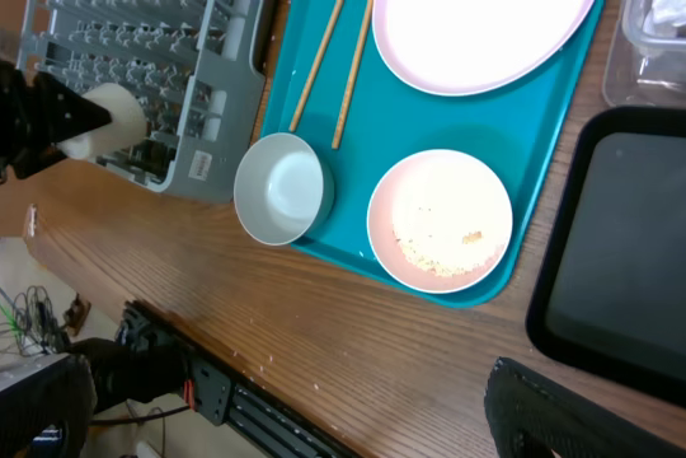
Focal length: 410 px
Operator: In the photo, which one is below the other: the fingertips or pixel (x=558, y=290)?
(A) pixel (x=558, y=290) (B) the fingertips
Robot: B
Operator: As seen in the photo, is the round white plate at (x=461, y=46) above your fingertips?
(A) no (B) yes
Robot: B
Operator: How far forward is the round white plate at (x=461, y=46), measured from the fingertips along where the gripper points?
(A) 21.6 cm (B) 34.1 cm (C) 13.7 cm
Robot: B
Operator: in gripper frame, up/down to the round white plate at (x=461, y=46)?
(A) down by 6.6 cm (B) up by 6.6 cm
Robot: B
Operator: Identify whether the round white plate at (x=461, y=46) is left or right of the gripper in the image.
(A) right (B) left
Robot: A
